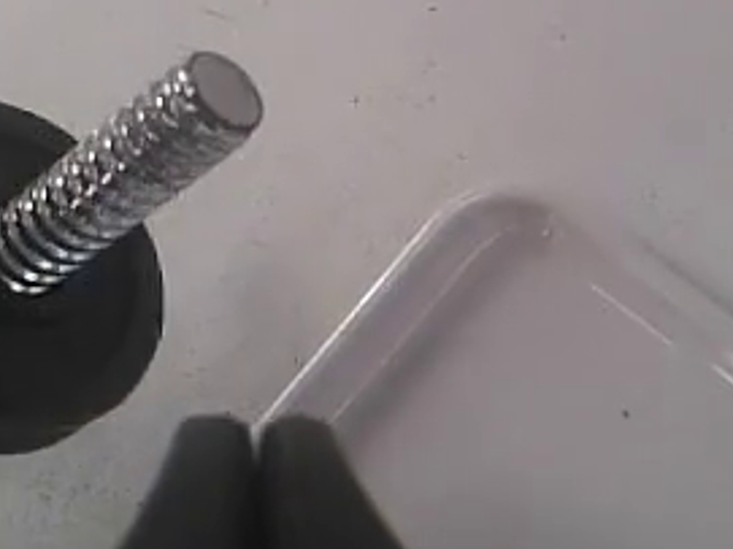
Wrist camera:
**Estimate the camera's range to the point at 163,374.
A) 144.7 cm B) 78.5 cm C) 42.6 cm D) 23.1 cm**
C

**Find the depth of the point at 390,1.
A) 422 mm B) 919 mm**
A

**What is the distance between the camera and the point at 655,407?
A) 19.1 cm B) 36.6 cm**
B

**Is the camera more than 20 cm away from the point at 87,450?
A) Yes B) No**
A

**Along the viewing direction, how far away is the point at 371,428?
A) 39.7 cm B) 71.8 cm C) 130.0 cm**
A

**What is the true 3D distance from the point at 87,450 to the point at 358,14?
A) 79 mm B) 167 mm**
B

